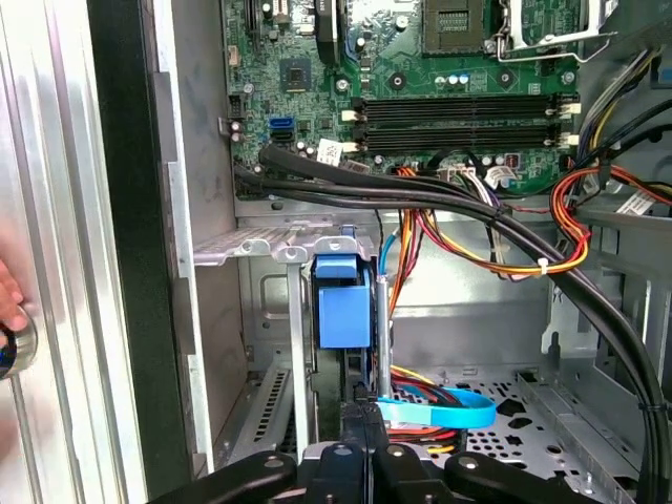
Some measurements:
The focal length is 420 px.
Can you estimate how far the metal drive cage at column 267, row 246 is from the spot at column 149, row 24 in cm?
9.0
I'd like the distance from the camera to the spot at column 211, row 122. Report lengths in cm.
26.7
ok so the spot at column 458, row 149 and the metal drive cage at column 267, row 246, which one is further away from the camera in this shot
spot at column 458, row 149
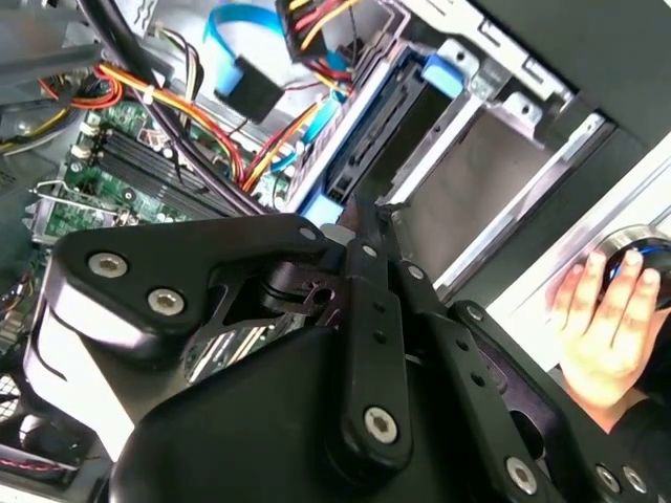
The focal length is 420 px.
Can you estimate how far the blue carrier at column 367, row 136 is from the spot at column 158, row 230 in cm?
11.8
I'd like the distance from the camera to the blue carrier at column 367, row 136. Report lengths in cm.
18.2
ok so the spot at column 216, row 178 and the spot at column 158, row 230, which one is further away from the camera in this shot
spot at column 216, row 178
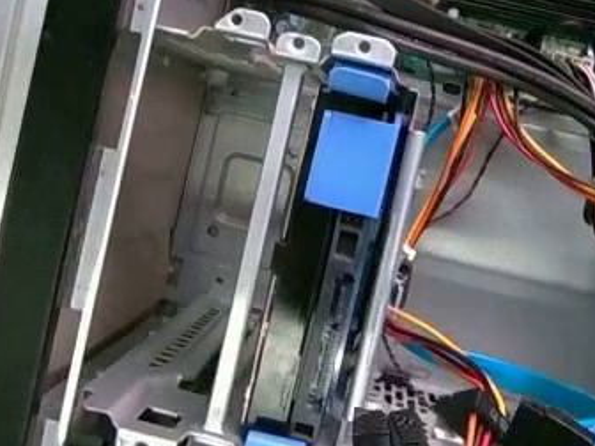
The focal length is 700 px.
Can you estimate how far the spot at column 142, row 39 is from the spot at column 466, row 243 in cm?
21.1
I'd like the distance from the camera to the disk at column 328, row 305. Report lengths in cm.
20.1
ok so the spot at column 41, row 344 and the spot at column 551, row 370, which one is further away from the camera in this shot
spot at column 551, row 370
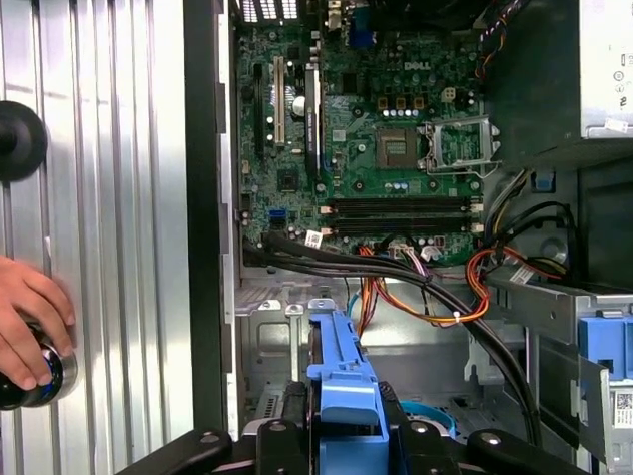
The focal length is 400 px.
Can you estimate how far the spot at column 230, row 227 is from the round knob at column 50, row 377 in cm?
28.2
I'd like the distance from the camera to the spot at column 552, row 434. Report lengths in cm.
28.8
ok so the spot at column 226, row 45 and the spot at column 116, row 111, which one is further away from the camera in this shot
spot at column 116, row 111
